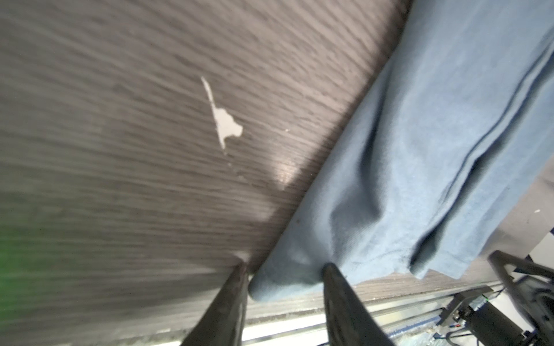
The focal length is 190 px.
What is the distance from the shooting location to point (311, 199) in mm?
87

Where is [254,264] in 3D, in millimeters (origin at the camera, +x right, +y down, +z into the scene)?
(-14, 46, 97)

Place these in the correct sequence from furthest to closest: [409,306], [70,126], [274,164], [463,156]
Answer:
[409,306]
[463,156]
[274,164]
[70,126]

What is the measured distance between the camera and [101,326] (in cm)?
7.7

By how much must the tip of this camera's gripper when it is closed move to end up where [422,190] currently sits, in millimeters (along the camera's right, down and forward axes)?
(76, -38, 10)

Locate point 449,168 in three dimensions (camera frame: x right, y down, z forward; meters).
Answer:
(0.092, 0.001, 0.107)

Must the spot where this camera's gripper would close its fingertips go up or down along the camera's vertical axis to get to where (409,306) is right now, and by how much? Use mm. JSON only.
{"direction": "down", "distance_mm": 107}

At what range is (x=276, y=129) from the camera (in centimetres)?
7.0

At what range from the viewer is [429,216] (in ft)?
0.401

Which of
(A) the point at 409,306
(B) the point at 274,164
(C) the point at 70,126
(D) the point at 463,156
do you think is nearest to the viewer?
(C) the point at 70,126

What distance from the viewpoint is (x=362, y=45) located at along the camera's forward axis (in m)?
0.068

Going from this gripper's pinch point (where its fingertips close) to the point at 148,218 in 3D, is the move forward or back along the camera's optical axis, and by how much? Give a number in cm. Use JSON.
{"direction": "back", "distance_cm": 2.8}

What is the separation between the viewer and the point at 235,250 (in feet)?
0.289

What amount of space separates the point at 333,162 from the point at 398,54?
0.044 meters

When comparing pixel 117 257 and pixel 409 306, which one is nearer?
pixel 117 257

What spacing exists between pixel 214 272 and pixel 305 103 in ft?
0.261

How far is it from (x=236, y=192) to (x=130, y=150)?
0.116 ft

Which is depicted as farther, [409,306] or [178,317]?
[409,306]

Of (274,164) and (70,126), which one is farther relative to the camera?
(274,164)

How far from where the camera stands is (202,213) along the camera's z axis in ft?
0.240

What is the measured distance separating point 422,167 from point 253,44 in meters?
0.092

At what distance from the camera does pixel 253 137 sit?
2.69 inches

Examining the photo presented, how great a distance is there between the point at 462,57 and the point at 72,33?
123mm

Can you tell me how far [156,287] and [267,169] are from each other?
6.4cm

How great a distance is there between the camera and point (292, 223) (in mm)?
91

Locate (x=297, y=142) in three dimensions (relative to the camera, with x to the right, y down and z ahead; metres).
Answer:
(0.006, -0.009, 0.076)

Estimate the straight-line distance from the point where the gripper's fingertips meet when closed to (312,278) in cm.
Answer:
1.7
